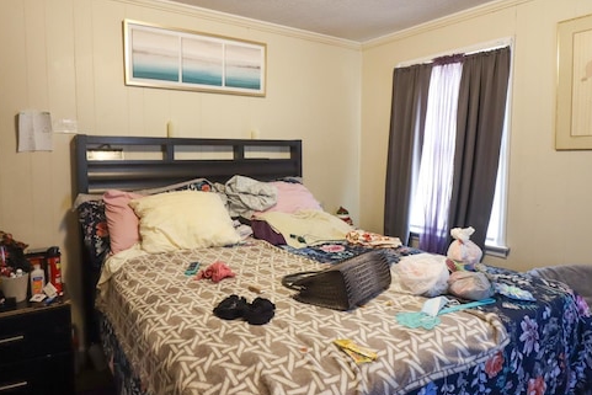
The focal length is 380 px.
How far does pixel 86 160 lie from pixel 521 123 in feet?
9.43

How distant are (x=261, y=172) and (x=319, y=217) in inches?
26.6

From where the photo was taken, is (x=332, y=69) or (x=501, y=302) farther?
(x=332, y=69)

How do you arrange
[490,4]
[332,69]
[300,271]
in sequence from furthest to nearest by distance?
1. [332,69]
2. [490,4]
3. [300,271]

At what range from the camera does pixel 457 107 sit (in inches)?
114

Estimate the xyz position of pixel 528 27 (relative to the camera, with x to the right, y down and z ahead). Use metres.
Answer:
(1.55, -1.14, 2.53)

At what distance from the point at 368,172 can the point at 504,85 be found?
4.66 ft

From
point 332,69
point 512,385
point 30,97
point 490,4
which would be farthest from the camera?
point 332,69

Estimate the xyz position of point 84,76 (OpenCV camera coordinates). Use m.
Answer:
(-1.38, -0.78, 2.35)

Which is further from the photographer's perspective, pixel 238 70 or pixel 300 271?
pixel 238 70

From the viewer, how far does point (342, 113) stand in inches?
143

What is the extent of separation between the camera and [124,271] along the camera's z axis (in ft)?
5.90

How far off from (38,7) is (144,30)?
0.62 metres

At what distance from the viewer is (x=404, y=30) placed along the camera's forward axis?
10.7 feet

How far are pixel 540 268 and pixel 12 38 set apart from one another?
134 inches

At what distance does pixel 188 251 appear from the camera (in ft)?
6.75

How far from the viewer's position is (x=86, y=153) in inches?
90.7

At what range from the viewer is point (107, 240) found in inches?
84.5

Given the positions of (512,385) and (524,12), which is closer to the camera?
(512,385)

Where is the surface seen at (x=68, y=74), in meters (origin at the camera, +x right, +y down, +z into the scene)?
(-1.45, -0.78, 2.30)

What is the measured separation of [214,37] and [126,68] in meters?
0.71

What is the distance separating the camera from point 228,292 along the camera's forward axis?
152cm

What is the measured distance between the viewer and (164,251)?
6.62 ft
